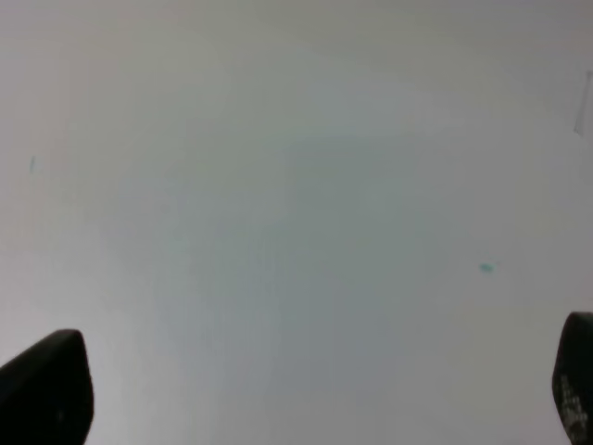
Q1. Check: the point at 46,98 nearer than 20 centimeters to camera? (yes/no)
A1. no

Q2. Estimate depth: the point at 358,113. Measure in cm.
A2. Seen from the camera, the point at 358,113 lies at a depth of 47.7 centimeters.

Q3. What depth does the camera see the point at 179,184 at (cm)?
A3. From where the picture was taken, the point at 179,184 is about 42.3 centimeters away.

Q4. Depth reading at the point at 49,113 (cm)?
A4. The photo places the point at 49,113 at a depth of 44.4 centimeters.

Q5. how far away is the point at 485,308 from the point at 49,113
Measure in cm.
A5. The actual distance between the point at 49,113 and the point at 485,308 is close to 36.1 centimeters.

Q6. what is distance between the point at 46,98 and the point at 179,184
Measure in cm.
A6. The distance of the point at 46,98 from the point at 179,184 is about 13.4 centimeters.

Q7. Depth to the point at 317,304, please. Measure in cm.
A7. Along the camera's viewing axis, the point at 317,304 is 38.5 centimeters out.

